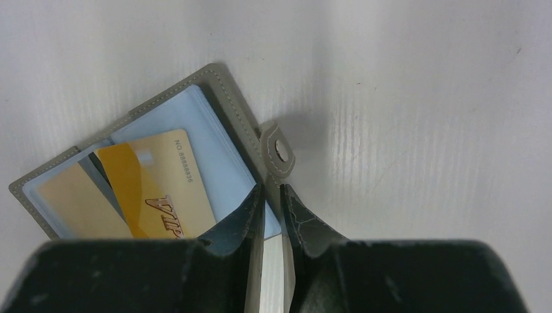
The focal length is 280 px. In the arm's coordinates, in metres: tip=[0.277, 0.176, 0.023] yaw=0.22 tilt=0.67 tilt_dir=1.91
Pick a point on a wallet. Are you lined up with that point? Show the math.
Wallet: at (244, 156)
Where the gripper would land, going straight down: (273, 182)
Offset right in the picture ≈ -0.016 m
Offset up in the picture ≈ 0.015 m
Picture right, in the arm's axes = (cos(yaw), sin(yaw)) = (cos(0.22), sin(0.22)) = (0.976, 0.218)
Picture up, in the arm's axes = (-sin(yaw), cos(yaw)) = (-0.218, 0.976)
Move = offset right * picture right + offset up * picture up = -0.016 * (0.976, 0.218) + 0.015 * (-0.218, 0.976) = (-0.019, 0.011) m
Target = tip + move = (0.277, 0.176) + (-0.019, 0.011) = (0.258, 0.187) m
Distance to move = sqrt((-0.019)^2 + 0.011^2) = 0.022 m
Lined up (within 0.02 m)? 0.022 >= 0.02, so no
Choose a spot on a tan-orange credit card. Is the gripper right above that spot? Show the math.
Tan-orange credit card: at (150, 166)
Where the gripper would land, going straight down: (273, 182)
Offset right in the picture ≈ -0.070 m
Offset up in the picture ≈ 0.009 m
Picture right, in the arm's axes = (cos(yaw), sin(yaw)) = (cos(0.22), sin(0.22)) = (0.976, 0.218)
Picture up, in the arm's axes = (-sin(yaw), cos(yaw)) = (-0.218, 0.976)
Move = offset right * picture right + offset up * picture up = -0.070 * (0.976, 0.218) + 0.009 * (-0.218, 0.976) = (-0.070, -0.006) m
Target = tip + move = (0.277, 0.176) + (-0.070, -0.006) = (0.207, 0.170) m
Distance to move = sqrt((-0.070)^2 + (-0.006)^2) = 0.070 m
Lined up (within 0.02 m)? 0.070 >= 0.02, so no
